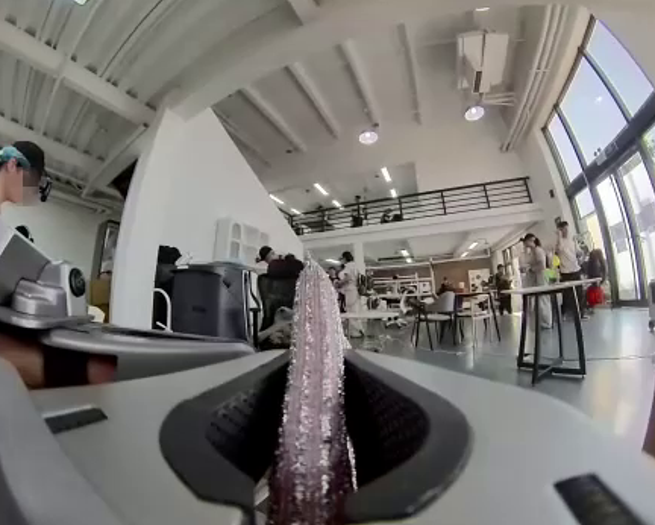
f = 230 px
Question: How far back from the lens is the surface at (481, 328) (feet)? Round it.
Answer: 12

Question: Need depth of the surface at (495, 234) from the camera. In feet, please. Round it.
Answer: 20

Question: What's the spatial distance between the surface at (467, 191) and the surface at (393, 231) (feet)? Round it.
Answer: 8

Question: Between the surface at (255, 56) and the surface at (220, 223), how far is it (feet)? Round it.
Answer: 8

Question: Let me know the depth of the surface at (393, 231). In feet, please. Round it.
Answer: 21

Question: Tell me how far into the scene the surface at (140, 49) sits, measured from the camera. In feet, please. Round it.
Answer: 3

Question: Given the surface at (255, 56) and the surface at (220, 223), return the one farther from the camera.
Answer: surface at (220, 223)

